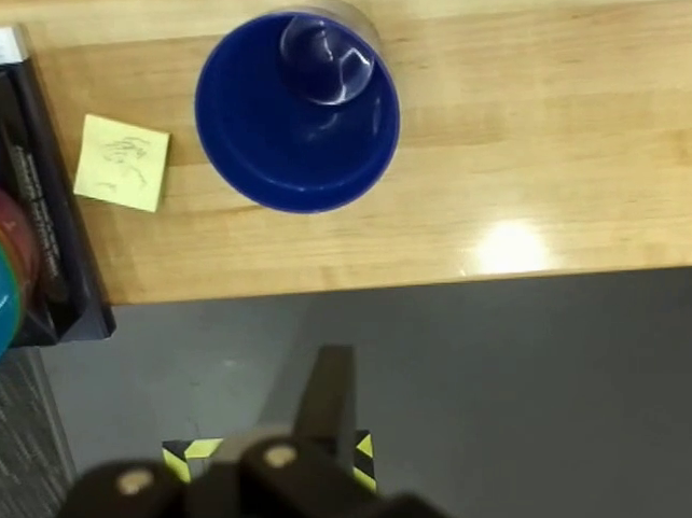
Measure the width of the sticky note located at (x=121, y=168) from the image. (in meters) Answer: Around 0.050 meters, I'd say.
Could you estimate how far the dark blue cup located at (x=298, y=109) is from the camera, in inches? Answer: Maybe 18.2 inches.
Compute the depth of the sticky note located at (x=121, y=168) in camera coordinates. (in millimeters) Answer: Maybe 495 millimeters.
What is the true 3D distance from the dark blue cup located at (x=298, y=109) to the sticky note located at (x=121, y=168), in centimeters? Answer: It's about 12.4 centimeters.
